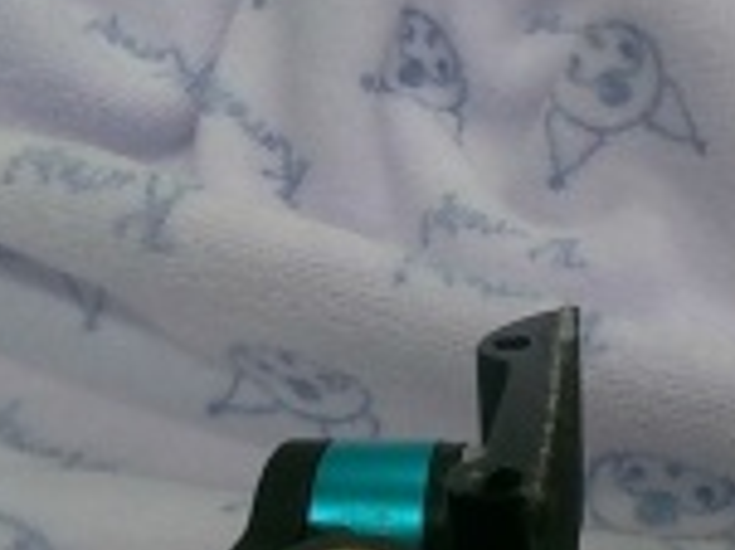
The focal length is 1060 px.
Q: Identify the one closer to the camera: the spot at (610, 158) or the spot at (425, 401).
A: The spot at (425, 401)
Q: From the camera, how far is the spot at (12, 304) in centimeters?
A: Approximately 16.8 cm
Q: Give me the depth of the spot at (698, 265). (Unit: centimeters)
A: Approximately 15.6 cm
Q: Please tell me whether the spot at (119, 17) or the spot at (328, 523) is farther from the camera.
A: The spot at (119, 17)
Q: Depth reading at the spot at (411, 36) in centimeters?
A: Approximately 19.2 cm
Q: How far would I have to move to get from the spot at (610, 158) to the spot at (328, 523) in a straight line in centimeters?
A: Approximately 10.4 cm
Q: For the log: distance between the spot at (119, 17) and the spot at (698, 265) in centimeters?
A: Approximately 10.9 cm
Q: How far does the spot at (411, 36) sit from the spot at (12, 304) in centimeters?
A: Approximately 7.8 cm
